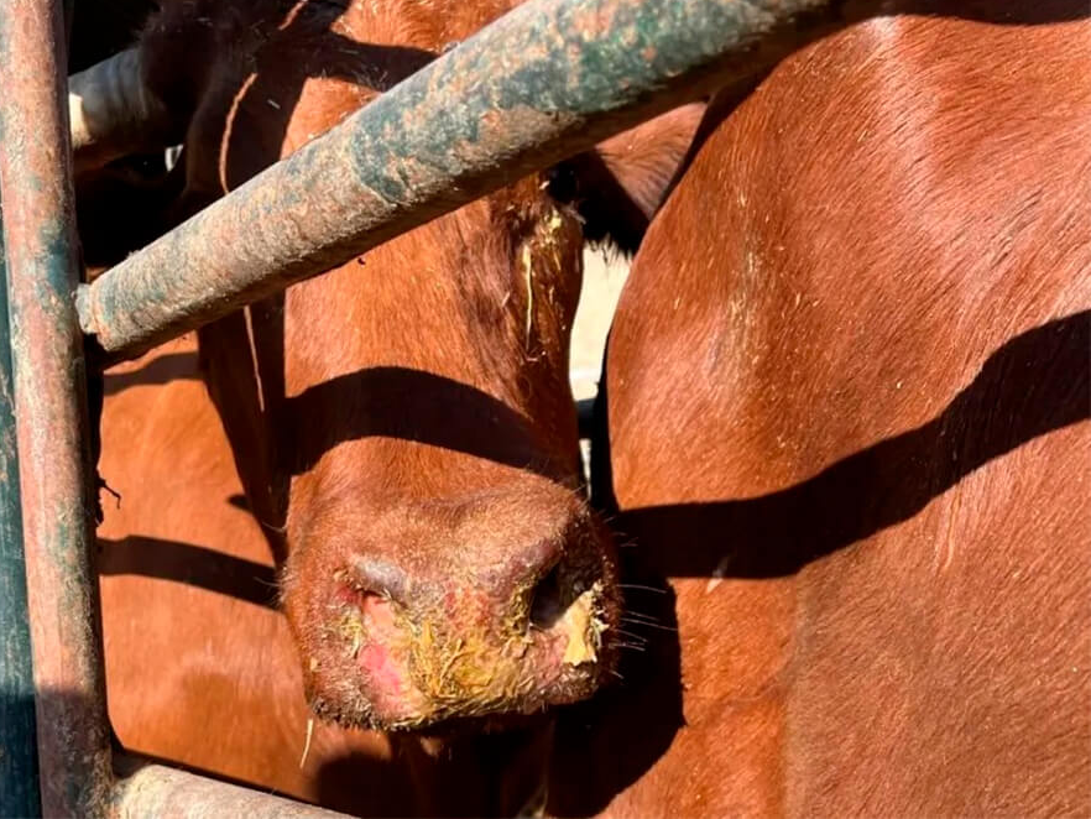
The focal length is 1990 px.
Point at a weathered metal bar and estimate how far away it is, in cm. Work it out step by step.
Location: (199, 799)
Edges: (113, 791), (342, 815)
Size in the image = sqrt((342 - 113)^2 + (815 - 791)^2) = 230 px
Actual size: about 15.9 cm
Depth = focal length * actual size / size in the image = 1990 * 15.9 / 230 = 137.6 cm
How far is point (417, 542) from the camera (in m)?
1.63
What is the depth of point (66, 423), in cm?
143.3
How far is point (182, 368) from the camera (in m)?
2.85
